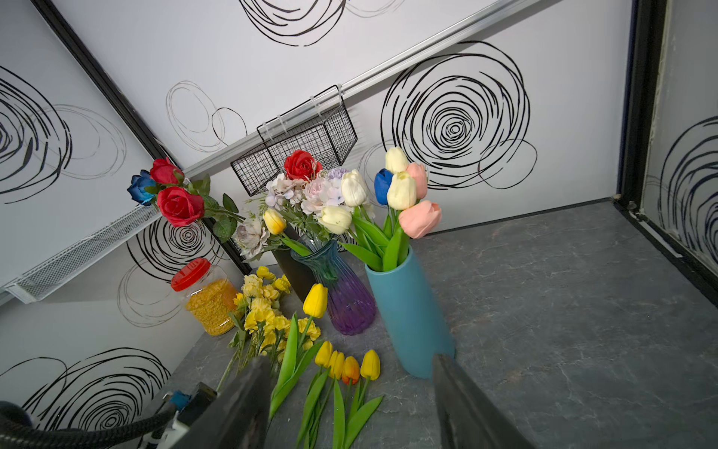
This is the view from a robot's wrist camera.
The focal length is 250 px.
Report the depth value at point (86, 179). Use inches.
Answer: about 27.2 inches
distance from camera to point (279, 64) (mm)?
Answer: about 620 millimeters
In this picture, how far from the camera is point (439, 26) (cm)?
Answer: about 49.9 centimeters
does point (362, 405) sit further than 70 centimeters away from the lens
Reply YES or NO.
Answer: NO
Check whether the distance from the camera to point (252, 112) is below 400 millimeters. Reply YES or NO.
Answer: NO
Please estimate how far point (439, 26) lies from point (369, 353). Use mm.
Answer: about 609 millimeters
